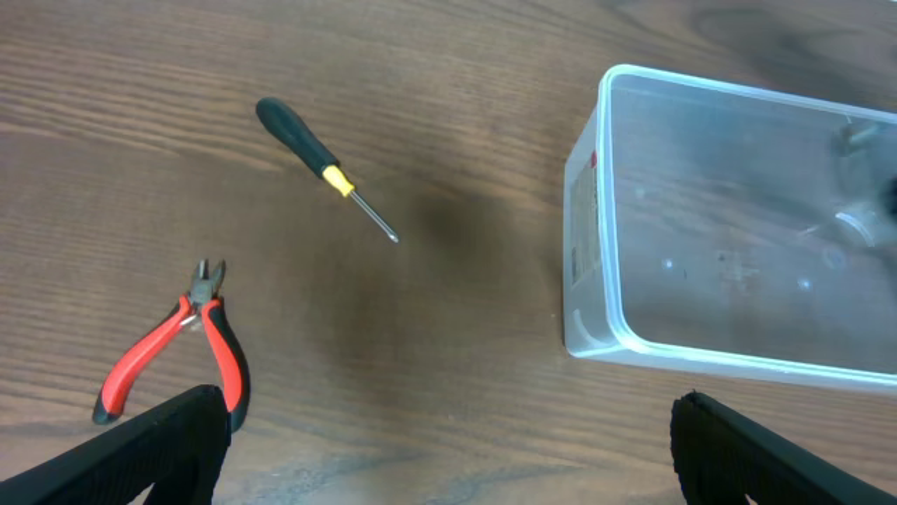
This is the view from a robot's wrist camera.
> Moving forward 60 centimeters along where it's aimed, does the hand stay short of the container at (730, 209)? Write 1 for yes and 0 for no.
0
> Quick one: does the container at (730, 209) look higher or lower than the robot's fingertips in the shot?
higher
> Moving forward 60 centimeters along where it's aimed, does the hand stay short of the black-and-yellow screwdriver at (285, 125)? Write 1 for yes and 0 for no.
0
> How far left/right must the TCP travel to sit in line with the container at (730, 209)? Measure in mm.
235 millimeters right
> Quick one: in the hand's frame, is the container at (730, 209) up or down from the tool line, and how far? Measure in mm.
63 millimeters down
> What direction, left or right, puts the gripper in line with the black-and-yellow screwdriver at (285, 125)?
left
